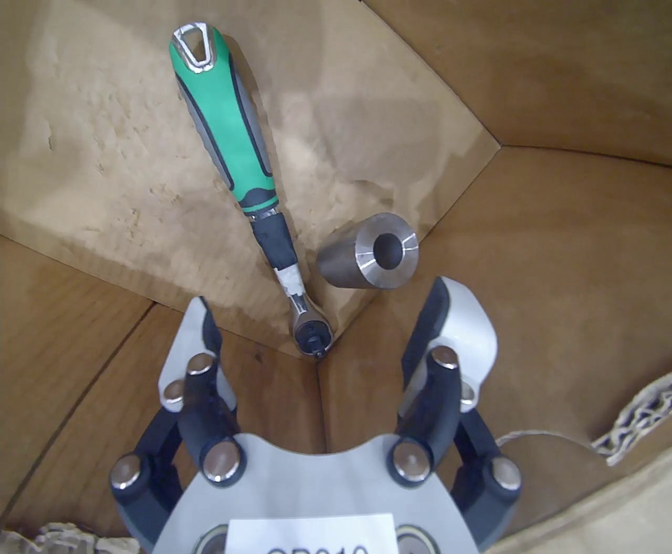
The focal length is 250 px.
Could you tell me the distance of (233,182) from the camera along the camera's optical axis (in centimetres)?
14.4

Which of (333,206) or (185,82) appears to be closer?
(185,82)

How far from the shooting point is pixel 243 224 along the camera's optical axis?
0.175 m

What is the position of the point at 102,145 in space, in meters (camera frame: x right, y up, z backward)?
(-0.131, 0.075, -0.140)

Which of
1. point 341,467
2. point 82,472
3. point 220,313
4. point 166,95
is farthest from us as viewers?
point 220,313

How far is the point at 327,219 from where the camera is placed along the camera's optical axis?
7.21 inches

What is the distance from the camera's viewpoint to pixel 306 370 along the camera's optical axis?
0.746 feet

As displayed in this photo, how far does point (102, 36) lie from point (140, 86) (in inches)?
1.19

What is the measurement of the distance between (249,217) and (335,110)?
8.5 cm

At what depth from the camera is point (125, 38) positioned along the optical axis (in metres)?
0.120

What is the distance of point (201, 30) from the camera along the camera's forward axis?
109 mm

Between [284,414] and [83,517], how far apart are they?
114 mm

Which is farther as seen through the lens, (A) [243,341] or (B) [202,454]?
(A) [243,341]

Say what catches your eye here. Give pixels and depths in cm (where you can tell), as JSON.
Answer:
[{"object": "green-handled ratchet", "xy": [246, 193], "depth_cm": 14.8}, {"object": "steel sleeve", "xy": [369, 256]}]

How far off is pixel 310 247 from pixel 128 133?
0.130 meters

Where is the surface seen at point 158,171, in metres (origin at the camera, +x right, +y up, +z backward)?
(-0.103, 0.062, -0.152)

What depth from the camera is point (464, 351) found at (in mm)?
77

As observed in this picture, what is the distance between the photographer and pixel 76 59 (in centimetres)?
12.0
